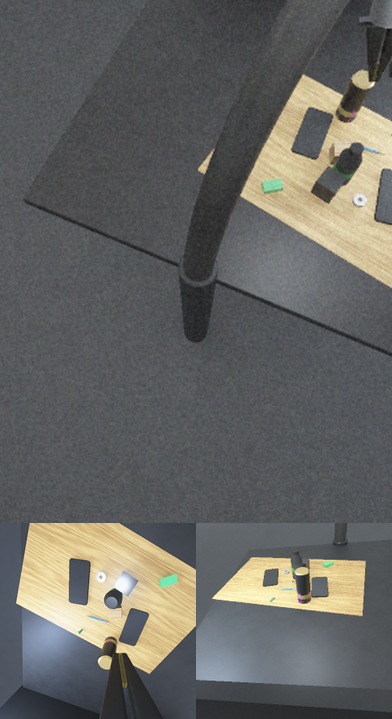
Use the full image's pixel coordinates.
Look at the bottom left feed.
If I'm looking through this camera, how far away is the bottle at (x=112, y=599) (mm)? Roughly is fine. Leave out the unit.
282
What's the camera depth reading for the spot at (x=183, y=605) (mm)? Roughly is fine. Leave out the unit.
362
How far does the camera sit from the pen at (x=98, y=619) (mm)? Roughly is fine. Leave out the unit.
438
What is the depth value of the can at (x=107, y=652) (mm)? Roughly is fine. Leave out the unit.
353
Tell me how far into the scene the spot at (x=82, y=606) sits, measured from the camera. I need it in mm. Roughly is fine. Leave out the unit.
442
Camera-to-cube at (x=116, y=613) range (mm)? Roughly is fine. Leave out the unit.
380
